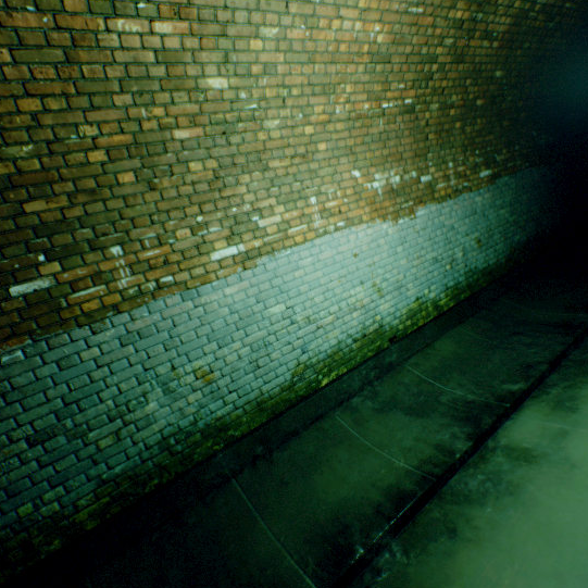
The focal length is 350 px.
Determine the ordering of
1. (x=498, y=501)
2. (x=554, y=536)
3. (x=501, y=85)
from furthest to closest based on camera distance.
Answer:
(x=501, y=85) > (x=498, y=501) > (x=554, y=536)

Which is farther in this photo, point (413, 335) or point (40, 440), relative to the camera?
point (413, 335)

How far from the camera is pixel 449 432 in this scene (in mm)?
3292

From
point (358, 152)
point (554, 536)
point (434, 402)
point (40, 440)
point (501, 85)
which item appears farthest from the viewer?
point (501, 85)

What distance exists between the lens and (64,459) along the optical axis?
2.76 meters

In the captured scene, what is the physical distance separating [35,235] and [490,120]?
680 cm

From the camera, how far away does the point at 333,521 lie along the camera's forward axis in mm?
2697

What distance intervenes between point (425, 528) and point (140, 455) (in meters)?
2.43

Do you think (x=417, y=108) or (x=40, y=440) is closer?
(x=40, y=440)

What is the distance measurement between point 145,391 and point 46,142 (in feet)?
6.84

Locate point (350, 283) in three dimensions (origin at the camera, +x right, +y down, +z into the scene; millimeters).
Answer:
(722, -125, 4389)

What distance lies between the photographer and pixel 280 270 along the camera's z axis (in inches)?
153

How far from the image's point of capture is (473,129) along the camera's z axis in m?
5.83

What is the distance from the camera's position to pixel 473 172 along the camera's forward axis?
19.3 ft

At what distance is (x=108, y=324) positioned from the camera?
9.86 feet

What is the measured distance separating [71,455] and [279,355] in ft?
6.65

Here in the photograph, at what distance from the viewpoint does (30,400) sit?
8.85 ft

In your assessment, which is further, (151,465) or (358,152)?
(358,152)

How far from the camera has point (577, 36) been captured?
6.60m

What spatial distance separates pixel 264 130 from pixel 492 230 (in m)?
4.56

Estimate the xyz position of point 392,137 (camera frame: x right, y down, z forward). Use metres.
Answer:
(1.35, -2.10, 4.80)

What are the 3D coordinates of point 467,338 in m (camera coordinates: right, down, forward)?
(2.49, 0.65, 4.85)

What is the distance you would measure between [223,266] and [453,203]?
13.2 ft
